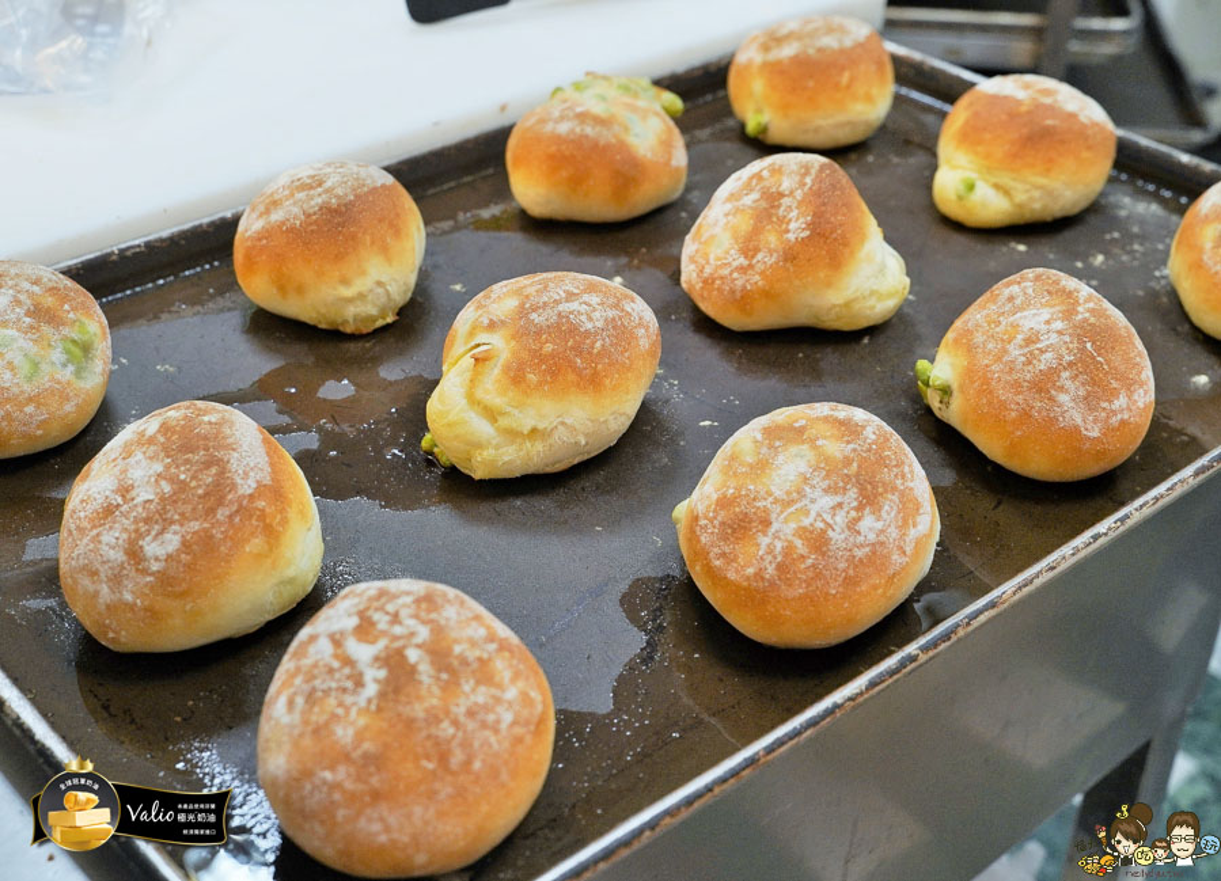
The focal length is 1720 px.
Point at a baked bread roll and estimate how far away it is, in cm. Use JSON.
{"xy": [405, 732], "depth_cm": 45.2}
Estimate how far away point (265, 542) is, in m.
0.535
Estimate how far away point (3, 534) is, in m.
0.592
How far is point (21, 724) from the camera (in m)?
0.508
